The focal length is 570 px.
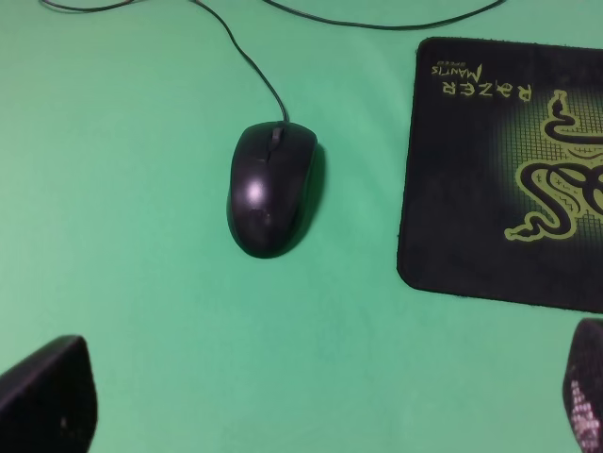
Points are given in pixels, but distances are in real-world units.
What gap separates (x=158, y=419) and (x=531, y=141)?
33.1 centimetres

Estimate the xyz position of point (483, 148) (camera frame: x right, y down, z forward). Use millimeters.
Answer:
(135, -62, 438)

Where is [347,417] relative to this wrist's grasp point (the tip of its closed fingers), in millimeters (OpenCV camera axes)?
(21, 81, 216)

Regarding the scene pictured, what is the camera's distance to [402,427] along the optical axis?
1.103ft

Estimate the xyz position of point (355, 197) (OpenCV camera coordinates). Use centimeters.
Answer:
(3.6, -2.4, 42.0)

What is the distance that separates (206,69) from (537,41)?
0.285 metres

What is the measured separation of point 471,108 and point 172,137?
23.8cm

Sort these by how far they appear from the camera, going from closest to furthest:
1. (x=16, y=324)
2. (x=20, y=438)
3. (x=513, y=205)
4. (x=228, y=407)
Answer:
(x=20, y=438) < (x=228, y=407) < (x=16, y=324) < (x=513, y=205)

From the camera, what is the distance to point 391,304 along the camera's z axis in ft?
1.233

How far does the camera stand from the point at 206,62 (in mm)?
494

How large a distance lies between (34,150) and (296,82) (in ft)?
0.703

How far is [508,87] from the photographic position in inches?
18.48

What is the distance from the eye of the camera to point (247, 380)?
35.2 centimetres

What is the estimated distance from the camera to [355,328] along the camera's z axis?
36.8 centimetres

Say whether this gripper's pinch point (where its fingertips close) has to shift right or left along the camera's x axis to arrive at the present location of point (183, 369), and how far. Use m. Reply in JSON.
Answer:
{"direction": "left", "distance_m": 0.080}

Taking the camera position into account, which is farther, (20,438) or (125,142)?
(125,142)

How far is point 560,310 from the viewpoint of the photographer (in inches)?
14.60

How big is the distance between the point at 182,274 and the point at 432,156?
0.205 m

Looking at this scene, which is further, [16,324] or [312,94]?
[312,94]

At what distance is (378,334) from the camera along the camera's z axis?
1.199ft

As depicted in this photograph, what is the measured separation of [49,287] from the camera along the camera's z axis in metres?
0.387

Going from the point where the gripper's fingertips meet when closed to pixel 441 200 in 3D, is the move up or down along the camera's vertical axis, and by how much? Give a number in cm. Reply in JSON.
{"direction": "up", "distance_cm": 5.1}

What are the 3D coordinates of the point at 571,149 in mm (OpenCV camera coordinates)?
(200, -60, 435)

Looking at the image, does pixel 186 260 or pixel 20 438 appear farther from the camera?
pixel 186 260

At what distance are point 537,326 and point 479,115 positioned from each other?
17.6cm

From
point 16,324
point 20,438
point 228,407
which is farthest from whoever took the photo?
point 16,324

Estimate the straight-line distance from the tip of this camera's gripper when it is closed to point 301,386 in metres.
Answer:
0.235
